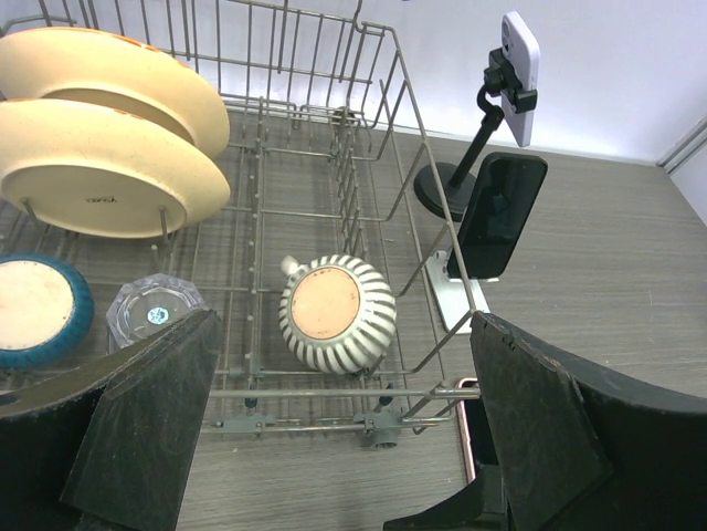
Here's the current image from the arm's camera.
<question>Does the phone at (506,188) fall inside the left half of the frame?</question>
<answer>No.</answer>
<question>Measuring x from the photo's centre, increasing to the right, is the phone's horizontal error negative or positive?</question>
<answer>Positive.</answer>
